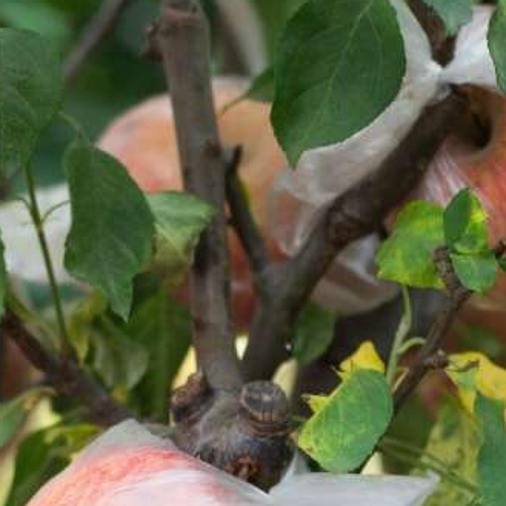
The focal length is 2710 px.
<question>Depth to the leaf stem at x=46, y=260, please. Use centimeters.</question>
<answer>77.9 cm.</answer>
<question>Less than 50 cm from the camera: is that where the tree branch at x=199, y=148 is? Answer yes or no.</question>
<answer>No.</answer>
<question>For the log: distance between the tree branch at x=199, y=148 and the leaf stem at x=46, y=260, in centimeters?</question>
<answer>6.4 cm.</answer>
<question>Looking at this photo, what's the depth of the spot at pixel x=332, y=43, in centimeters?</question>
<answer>71.1 cm.</answer>
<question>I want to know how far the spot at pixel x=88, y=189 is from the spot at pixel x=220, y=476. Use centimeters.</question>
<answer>8.7 cm.</answer>
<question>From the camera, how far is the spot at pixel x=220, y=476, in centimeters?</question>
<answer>74.2 cm.</answer>
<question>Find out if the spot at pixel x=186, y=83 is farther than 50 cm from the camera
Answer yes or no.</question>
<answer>Yes.</answer>
